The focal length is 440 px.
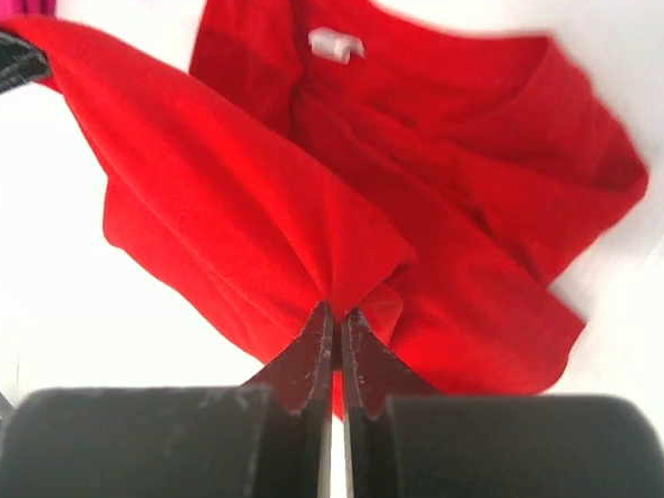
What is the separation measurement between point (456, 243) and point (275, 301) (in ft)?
0.37

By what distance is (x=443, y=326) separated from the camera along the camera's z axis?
228 mm

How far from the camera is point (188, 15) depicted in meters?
0.30

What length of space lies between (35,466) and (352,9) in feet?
0.84

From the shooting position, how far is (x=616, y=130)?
0.629ft

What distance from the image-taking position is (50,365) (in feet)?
1.55

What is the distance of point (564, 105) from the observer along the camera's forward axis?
0.634ft

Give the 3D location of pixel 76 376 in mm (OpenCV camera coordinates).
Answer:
(-265, 131, 447)

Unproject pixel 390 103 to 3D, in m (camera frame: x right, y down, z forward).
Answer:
(0.030, -0.078, 0.233)

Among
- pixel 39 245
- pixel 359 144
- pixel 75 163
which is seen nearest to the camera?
pixel 359 144

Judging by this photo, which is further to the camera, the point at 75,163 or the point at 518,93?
the point at 75,163

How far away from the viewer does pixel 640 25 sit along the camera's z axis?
187mm

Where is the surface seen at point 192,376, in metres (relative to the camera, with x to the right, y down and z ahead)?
(-0.116, 0.104, 0.357)

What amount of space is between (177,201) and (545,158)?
16.4cm

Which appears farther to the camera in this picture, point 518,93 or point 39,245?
point 39,245

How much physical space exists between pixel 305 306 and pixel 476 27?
169 mm

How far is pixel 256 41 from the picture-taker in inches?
10.18

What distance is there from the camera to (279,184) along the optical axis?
158 millimetres

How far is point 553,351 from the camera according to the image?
21.4 centimetres

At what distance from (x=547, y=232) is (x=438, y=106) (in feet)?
0.27

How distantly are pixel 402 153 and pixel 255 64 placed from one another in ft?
0.35

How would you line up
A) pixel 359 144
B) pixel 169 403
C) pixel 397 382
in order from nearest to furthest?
pixel 169 403, pixel 397 382, pixel 359 144

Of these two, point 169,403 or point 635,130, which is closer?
point 169,403
